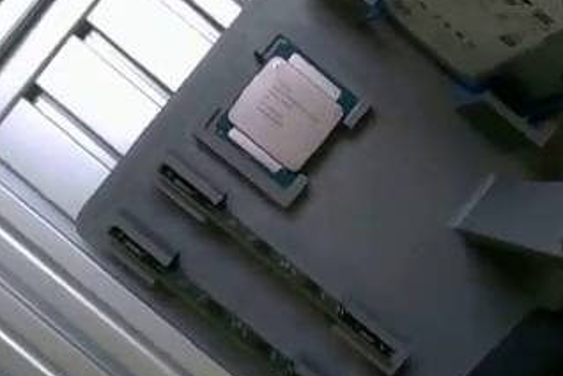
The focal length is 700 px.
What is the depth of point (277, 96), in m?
0.317
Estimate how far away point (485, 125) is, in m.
0.320
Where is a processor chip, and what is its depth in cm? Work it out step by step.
Location: (284, 112)
Edges: (252, 154), (318, 73)
Span in the image = √((318 - 252)² + (154 - 73)²) = 104 px
Real span ≈ 4.8 cm
Depth = focal length · real span / span in the image = 700 · 4.8 / 104 = 32.3 cm
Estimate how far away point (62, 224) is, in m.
0.346
